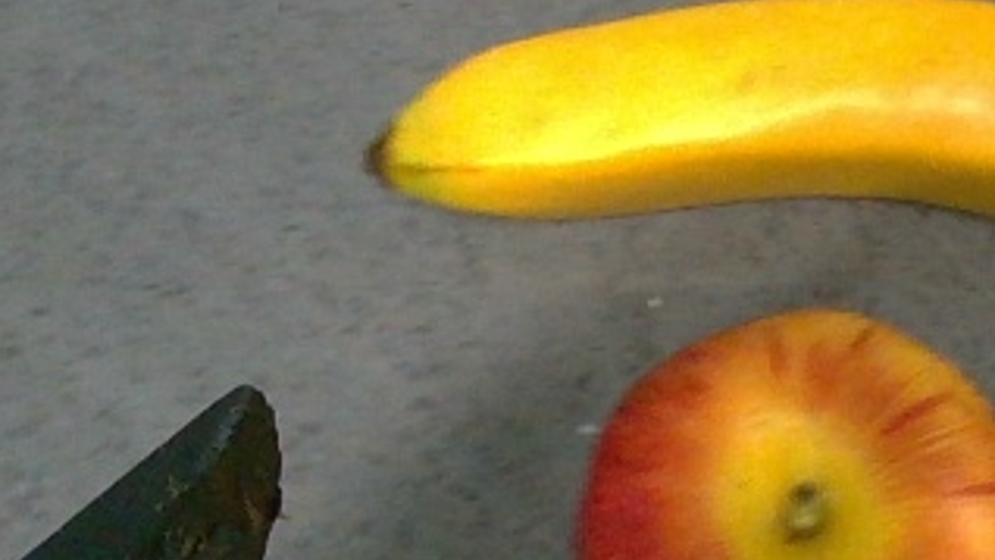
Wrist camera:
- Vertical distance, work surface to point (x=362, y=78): 0 inches
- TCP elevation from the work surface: 5 inches
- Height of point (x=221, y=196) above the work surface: 0 inches
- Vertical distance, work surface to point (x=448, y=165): 1 inch
